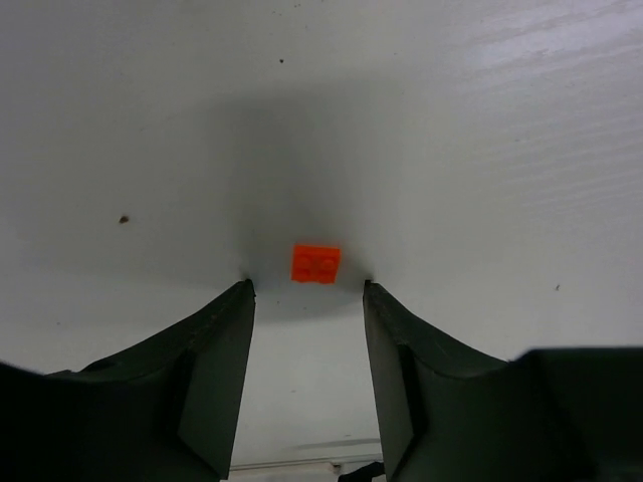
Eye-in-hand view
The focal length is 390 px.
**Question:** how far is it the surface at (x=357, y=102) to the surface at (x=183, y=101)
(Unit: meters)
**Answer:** About 0.042 m apart.

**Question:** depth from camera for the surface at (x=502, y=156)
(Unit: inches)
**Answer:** Estimated at 4.2 in.

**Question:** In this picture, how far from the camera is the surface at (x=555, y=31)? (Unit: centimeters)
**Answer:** About 8.3 cm.

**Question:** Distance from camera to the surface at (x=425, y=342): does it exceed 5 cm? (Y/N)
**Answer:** Y.

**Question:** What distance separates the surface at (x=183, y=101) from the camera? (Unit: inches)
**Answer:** It's about 3.7 in away.

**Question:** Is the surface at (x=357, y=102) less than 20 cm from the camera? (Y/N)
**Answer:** Y.

